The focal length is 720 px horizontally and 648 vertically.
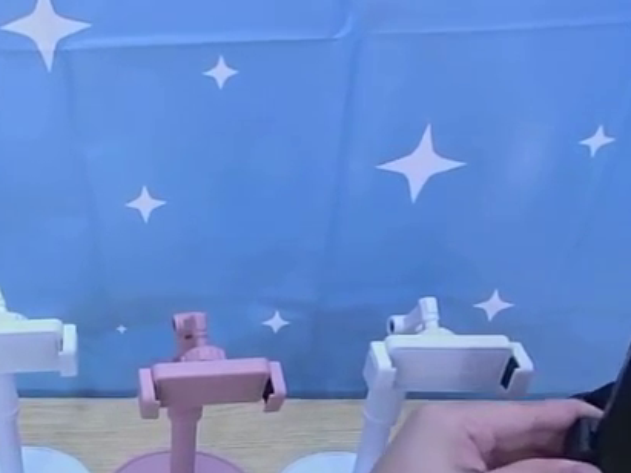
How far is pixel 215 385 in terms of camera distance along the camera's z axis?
0.38 metres

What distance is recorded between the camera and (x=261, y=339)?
2.143ft

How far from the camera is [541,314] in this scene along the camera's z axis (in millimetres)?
697

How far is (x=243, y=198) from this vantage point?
0.60 m

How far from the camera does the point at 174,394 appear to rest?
1.244ft

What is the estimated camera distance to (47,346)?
0.37 meters

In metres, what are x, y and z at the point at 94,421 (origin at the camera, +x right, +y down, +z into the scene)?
(-0.198, 0.186, 0.627)

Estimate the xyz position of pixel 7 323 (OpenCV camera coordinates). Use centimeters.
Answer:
(-16.1, 4.9, 36.1)

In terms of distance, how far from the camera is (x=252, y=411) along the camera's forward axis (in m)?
0.67

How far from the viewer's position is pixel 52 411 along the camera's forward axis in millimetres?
618

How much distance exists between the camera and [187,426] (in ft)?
1.57
